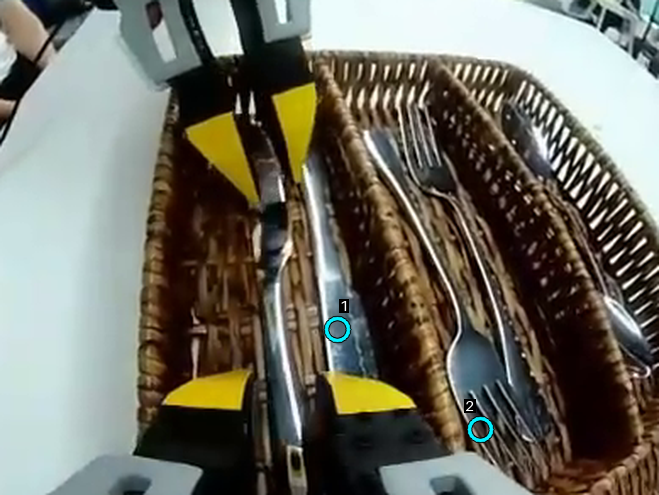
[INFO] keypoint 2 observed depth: 5 in
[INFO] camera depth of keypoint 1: 6 in
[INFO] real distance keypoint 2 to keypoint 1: 3 in
